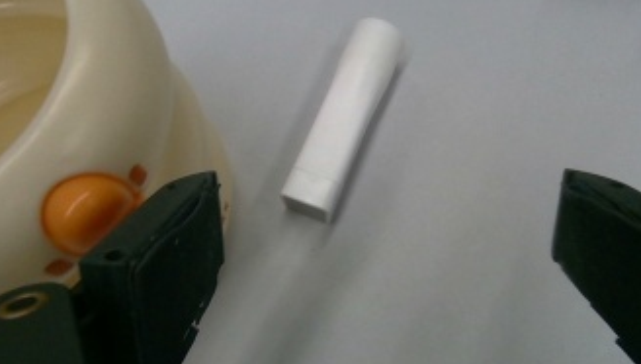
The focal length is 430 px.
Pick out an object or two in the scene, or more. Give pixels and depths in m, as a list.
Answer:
- bowl (57, 130): 0.081 m
- tube (344, 114): 0.170 m

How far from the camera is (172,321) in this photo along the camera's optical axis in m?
0.07

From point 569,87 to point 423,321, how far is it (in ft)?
0.43

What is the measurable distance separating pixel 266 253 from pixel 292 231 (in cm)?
1.3

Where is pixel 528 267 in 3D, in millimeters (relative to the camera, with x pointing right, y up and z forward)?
(83, -34, 166)

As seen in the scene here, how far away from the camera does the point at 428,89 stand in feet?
0.65

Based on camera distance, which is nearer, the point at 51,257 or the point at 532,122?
the point at 51,257

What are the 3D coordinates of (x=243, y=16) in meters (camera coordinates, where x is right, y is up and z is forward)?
(-0.039, 0.084, 0.216)

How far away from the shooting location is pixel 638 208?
0.234 ft

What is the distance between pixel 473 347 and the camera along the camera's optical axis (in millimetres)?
156

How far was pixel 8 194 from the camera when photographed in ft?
0.26

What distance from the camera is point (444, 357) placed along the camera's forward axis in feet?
0.51

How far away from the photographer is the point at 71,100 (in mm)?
83

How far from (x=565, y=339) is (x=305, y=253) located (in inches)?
4.10

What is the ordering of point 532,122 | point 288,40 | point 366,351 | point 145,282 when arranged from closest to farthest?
point 145,282 → point 366,351 → point 532,122 → point 288,40

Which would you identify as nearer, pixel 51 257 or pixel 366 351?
pixel 51 257

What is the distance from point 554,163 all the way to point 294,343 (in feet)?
0.44

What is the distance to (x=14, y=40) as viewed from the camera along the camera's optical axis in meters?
0.13
